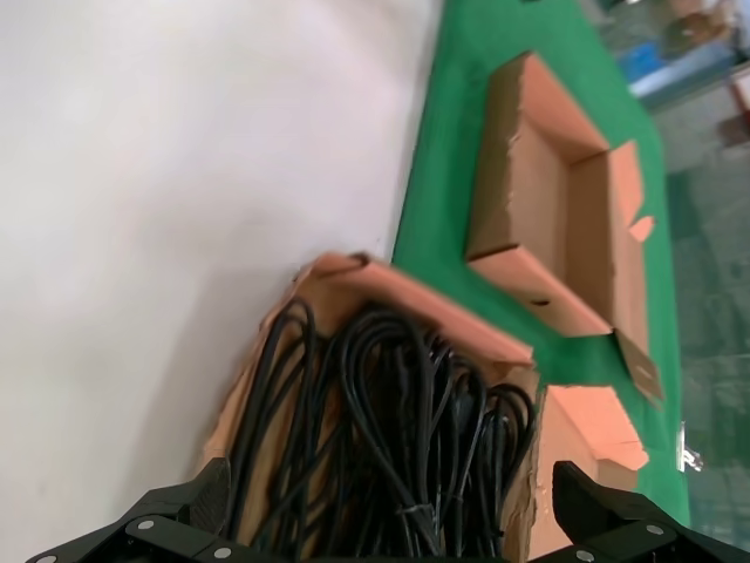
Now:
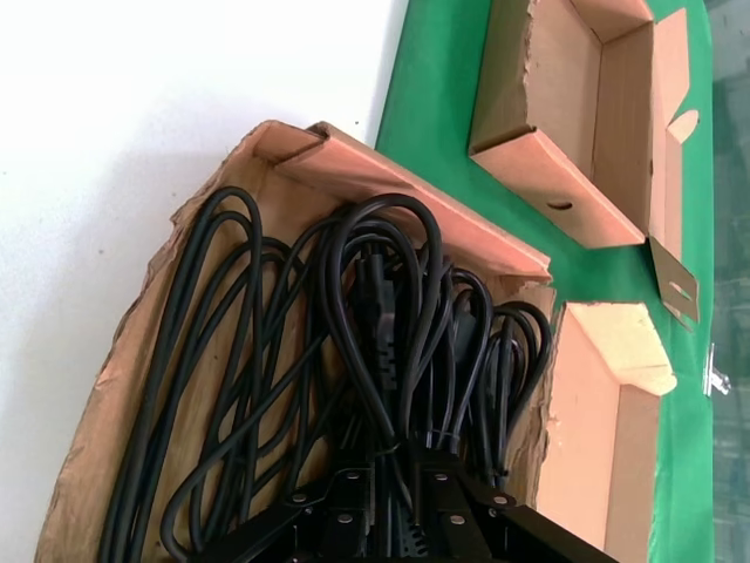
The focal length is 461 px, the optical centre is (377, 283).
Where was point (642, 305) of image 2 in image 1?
[611, 388]
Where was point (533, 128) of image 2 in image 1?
[516, 244]
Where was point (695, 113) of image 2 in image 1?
[650, 218]
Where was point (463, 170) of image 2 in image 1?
[461, 273]
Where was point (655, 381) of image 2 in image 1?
[629, 457]
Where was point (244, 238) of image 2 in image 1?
[299, 335]
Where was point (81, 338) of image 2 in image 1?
[182, 412]
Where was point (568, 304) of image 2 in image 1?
[549, 386]
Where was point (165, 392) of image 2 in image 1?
[244, 456]
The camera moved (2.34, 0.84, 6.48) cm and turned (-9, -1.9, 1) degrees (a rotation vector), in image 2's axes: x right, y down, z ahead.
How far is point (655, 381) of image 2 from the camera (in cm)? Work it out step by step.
Same point in image 1: (629, 457)
Lens distortion: small
With the camera's turn undone = (629, 457) rotated by (9, 1.9, -1) degrees = (640, 376)
Parallax in x = 640 - 655 = -15 px
Pixels from centre = 640 - 377 = 263 px
Depth = (focal length * move right - pixels from centre * move ahead) / parallax = (461 * 2.34 - 263 * 6.48) / (-15) = (1078.74 - 1704.24) / (-15) = -625.5 / (-15) = 41.7 cm
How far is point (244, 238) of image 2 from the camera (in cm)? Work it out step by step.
Same point in image 1: (299, 335)
Lens distortion: small
With the camera's turn undone = (299, 335) rotated by (9, 1.9, -1) degrees = (315, 263)
Parallax in x = 315 - 244 = 71 px
Pixels from centre = 315 - 377 = -62 px
Depth = (focal length * move right - pixels from centre * move ahead) / parallax = (461 * 2.34 - (-62) * 6.48) / 71 = (1078.74 - (-401.76)) / 71 = 1480.5 / 71 = 20.9 cm
